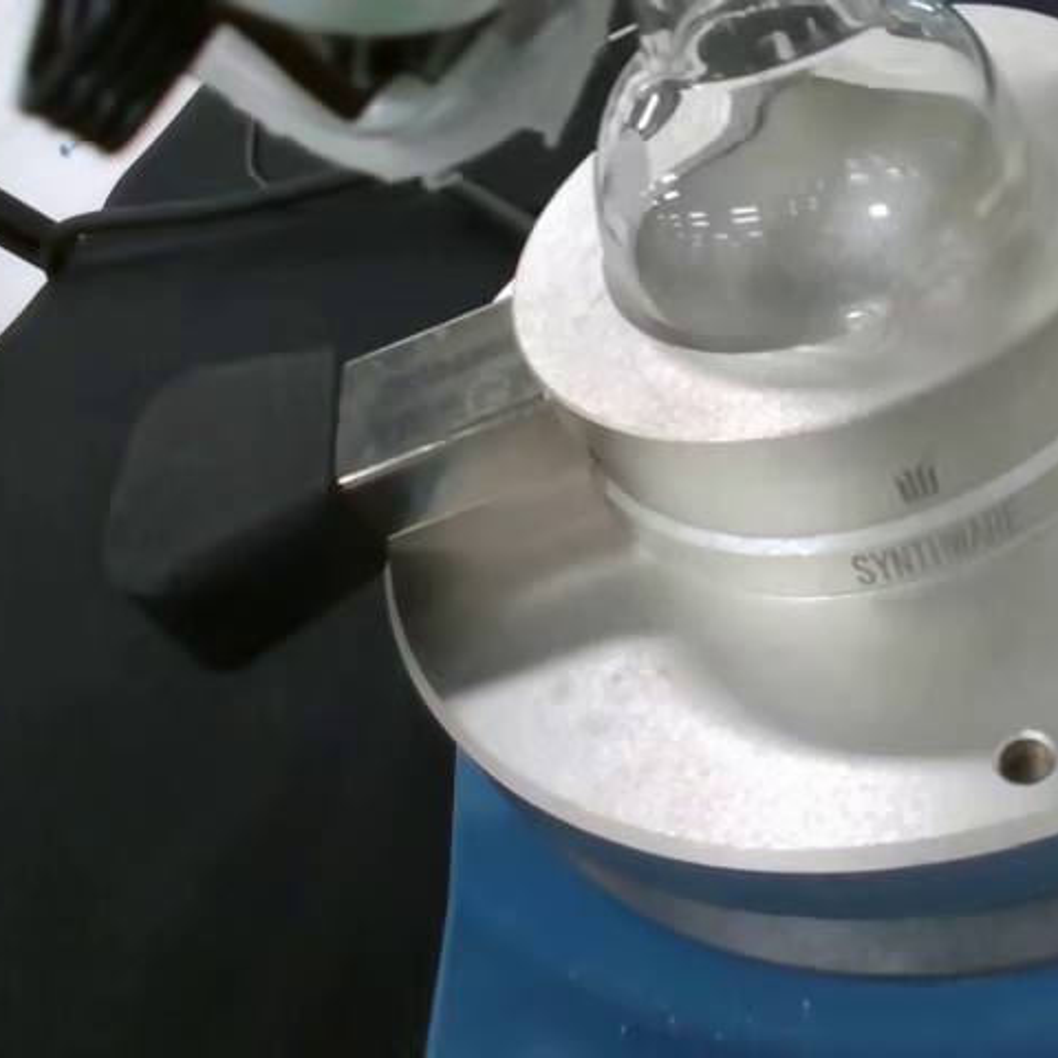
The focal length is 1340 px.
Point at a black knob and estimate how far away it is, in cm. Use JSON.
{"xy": [223, 508], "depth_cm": 16.8}
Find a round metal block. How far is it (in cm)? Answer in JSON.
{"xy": [854, 461], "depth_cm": 14.2}
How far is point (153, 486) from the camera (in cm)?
17.4
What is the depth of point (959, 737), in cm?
13.9
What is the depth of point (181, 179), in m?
0.523
